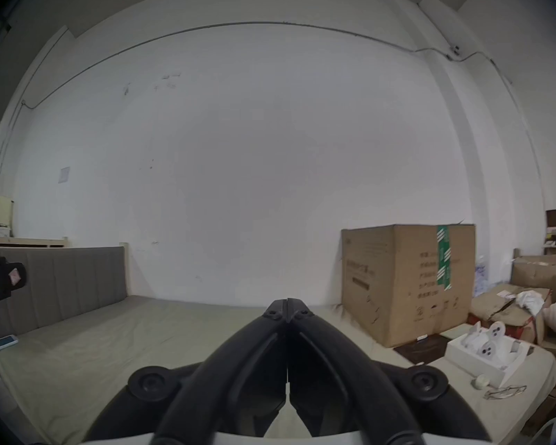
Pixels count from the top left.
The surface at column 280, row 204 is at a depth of 1.3 metres.
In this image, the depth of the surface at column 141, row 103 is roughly 1.3 metres.
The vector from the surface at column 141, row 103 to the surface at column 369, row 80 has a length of 2.1 metres.
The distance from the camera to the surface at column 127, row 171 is 1.2 metres.
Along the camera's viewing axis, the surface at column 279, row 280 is 1.2 metres out.
